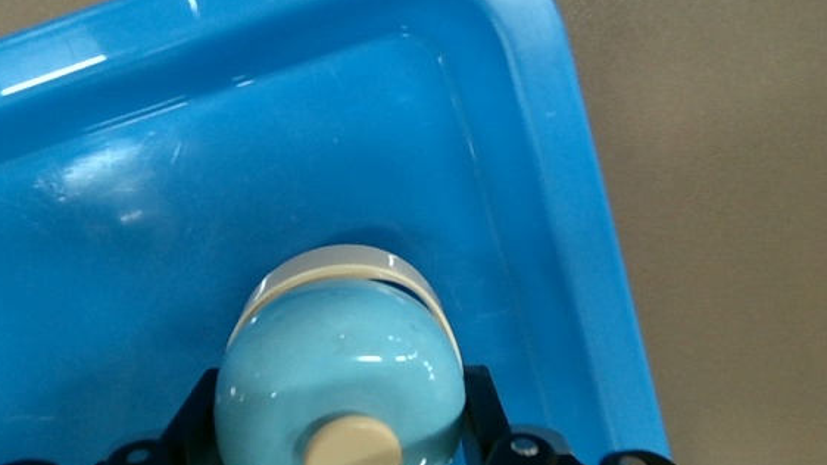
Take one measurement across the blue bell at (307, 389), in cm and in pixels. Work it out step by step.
True size ≈ 5.4 cm
Edges: (217, 389), (464, 389)
Size in the image = 464 − 217 = 247 px
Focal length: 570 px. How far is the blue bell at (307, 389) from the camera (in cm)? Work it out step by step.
Depth = focal length × true size / size in the image = 570 × 5.4 / 247 = 12.5 cm
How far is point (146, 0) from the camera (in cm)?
11.9
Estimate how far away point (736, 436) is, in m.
0.177
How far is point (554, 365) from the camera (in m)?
0.155
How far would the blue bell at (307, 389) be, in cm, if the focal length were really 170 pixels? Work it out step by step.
Depth = focal length × true size / size in the image = 170 × 5.4 / 247 = 3.7 cm
